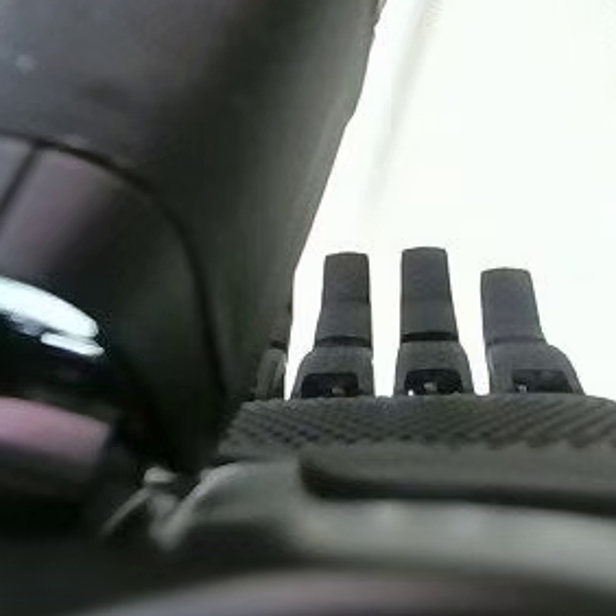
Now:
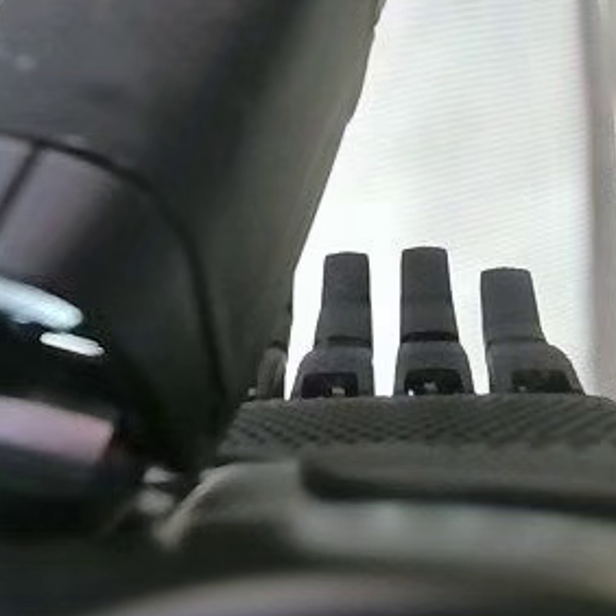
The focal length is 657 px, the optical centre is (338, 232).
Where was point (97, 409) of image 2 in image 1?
on the gripper
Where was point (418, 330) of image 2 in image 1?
on the gripper
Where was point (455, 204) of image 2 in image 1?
out of view
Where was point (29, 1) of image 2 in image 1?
on the gripper
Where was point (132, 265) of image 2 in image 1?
on the gripper
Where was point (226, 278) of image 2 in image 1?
on the gripper
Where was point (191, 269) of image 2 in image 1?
on the gripper
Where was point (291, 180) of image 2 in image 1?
on the gripper
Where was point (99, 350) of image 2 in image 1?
on the gripper
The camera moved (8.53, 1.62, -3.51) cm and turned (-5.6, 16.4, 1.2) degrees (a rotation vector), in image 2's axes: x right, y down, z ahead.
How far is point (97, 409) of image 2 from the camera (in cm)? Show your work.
Match in image 1: it moves with the camera, so can't triangulate
Depth ≈ 5.6 cm
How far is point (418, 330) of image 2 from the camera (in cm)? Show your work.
Match in image 1: it moves with the camera, so can't triangulate
Depth ≈ 12.8 cm
